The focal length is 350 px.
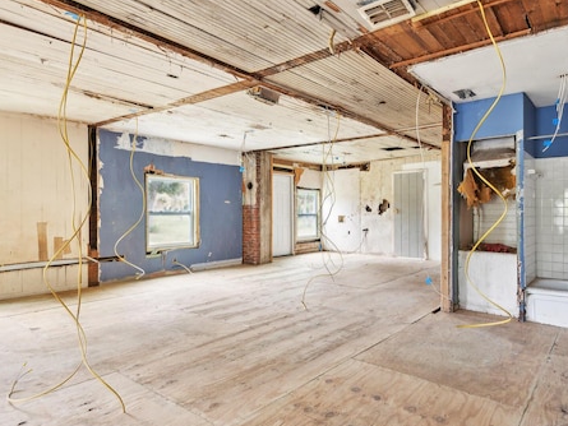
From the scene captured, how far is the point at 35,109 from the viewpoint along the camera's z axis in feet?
17.1

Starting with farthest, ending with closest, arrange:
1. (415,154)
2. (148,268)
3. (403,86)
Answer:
1. (415,154)
2. (148,268)
3. (403,86)

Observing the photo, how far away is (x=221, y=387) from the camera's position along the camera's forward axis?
8.28 feet

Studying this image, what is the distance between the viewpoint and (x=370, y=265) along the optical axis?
751 cm

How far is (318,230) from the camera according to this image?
34.1 feet

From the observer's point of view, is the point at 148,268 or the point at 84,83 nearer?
the point at 84,83

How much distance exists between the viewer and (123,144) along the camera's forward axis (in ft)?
21.2

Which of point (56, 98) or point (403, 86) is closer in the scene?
point (403, 86)

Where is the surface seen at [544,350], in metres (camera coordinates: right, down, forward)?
(2.25, 1.19, 2.79)

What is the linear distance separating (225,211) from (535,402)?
260 inches

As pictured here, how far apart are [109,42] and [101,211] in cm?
376

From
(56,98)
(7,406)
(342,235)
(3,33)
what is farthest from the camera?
(342,235)

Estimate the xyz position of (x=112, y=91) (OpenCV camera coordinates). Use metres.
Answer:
(-1.93, -1.41, 4.29)

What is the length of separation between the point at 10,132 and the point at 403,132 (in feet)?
19.3

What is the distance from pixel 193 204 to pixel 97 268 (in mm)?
2022

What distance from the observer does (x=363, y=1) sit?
7.25 feet

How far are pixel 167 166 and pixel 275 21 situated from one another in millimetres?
4949

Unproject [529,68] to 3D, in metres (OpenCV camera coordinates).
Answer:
(2.23, -1.32, 2.91)

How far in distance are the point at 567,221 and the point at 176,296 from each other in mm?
5185

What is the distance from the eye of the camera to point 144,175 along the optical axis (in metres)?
6.69

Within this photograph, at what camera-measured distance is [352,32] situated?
2.61 m

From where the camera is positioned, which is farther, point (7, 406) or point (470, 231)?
point (470, 231)

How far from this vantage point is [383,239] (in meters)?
8.99
